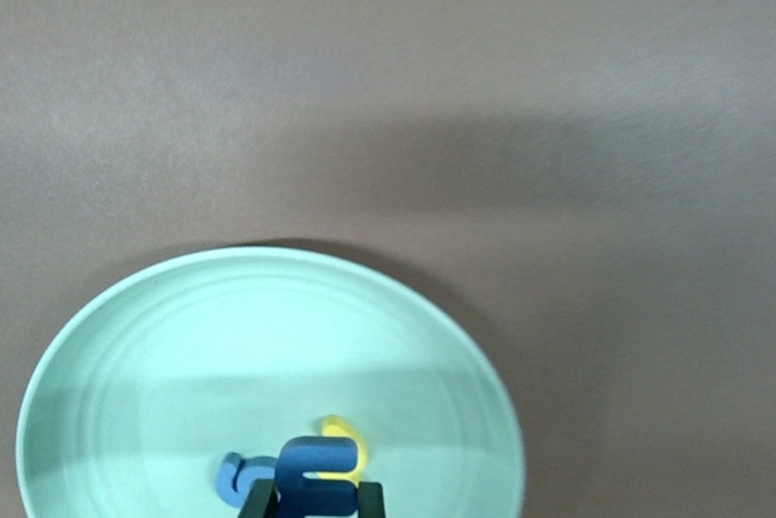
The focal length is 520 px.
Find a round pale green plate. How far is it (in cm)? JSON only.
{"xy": [217, 351], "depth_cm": 21.2}
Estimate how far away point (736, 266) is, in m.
0.204
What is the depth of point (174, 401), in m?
0.220
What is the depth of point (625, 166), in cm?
19.2
